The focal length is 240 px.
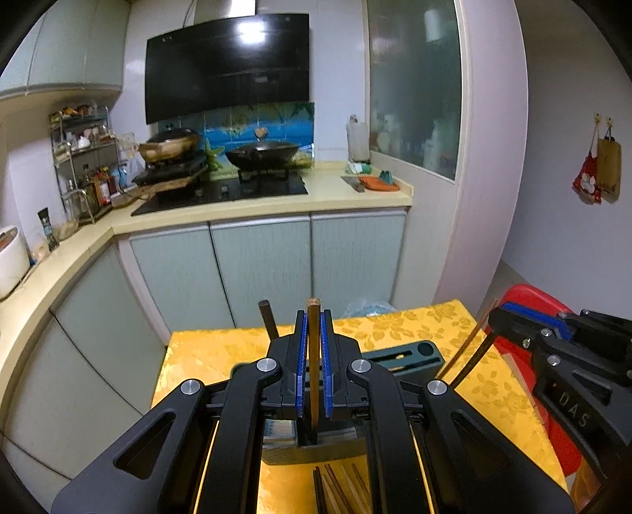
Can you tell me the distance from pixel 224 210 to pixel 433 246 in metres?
0.722

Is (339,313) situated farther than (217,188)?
Yes

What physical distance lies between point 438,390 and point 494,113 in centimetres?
78.7

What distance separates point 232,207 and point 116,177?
821 millimetres

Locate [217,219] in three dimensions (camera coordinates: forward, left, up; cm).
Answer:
(79.1, 33.4, 14.0)

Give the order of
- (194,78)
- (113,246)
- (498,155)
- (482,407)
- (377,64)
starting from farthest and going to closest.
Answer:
(377,64)
(194,78)
(113,246)
(498,155)
(482,407)

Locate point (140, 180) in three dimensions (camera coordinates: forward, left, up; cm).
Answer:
(77.0, 71.3, 32.4)

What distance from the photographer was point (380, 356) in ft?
0.723

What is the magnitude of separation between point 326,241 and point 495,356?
0.686 metres

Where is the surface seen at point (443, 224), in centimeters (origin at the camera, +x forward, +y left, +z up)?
(69.1, -41.4, 11.2)

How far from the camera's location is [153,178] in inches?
30.66

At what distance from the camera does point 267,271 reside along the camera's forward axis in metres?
0.931

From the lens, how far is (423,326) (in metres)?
0.458

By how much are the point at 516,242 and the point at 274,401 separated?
92.01 inches

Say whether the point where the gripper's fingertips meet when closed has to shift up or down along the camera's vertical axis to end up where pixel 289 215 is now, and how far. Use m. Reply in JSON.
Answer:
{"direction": "up", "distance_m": 0.188}

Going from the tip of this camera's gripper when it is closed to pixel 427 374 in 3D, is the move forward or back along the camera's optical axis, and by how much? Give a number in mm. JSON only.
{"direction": "forward", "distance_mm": 81}

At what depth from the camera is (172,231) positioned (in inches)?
30.67

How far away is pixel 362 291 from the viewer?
1070 mm

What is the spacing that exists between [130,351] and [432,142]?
1.417 meters

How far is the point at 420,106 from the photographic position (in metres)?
0.696

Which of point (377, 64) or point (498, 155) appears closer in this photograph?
point (498, 155)

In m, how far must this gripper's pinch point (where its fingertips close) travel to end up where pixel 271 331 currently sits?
0.044

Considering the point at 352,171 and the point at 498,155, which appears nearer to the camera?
the point at 498,155

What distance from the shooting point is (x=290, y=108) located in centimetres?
109.7

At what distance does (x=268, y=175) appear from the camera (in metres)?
1.071

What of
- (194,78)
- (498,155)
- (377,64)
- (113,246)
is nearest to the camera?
(498,155)

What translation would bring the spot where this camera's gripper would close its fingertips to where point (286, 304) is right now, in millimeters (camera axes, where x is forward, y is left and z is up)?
(902, 119, -159)
